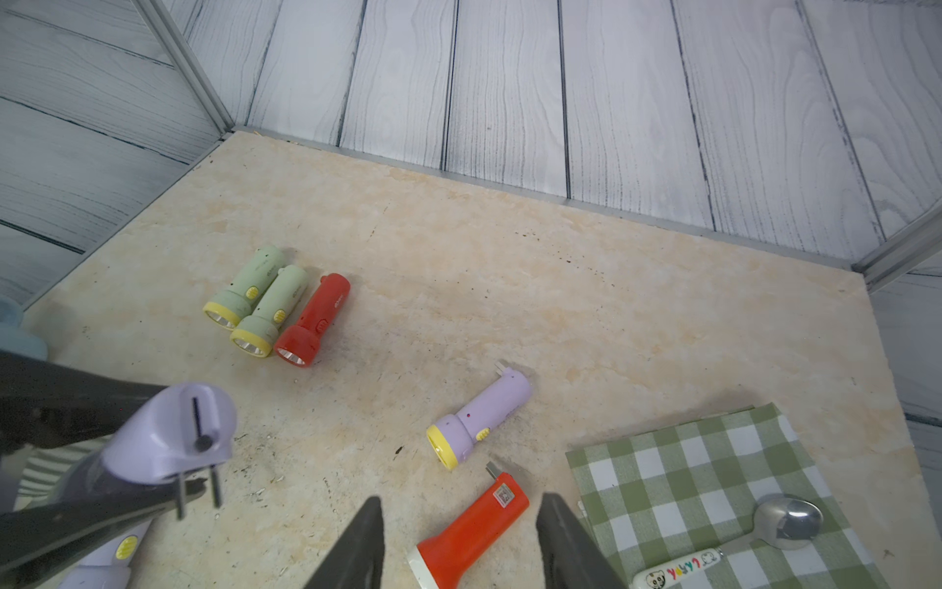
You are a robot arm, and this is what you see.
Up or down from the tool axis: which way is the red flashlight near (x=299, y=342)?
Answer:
down
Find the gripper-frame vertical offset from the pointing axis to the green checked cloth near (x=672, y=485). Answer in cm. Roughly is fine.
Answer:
down by 19 centimetres
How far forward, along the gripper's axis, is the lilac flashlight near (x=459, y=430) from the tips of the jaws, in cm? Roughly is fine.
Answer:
18 centimetres
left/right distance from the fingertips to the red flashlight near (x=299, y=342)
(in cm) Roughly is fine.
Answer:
left by 20 centimetres
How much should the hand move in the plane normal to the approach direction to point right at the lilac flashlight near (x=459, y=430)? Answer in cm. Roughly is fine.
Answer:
left by 1 centimetre, down by 15 centimetres
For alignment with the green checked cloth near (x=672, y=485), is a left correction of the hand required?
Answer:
no
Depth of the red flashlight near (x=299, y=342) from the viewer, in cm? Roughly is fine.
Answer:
38 centimetres
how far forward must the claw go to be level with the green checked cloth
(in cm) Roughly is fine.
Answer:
15 centimetres
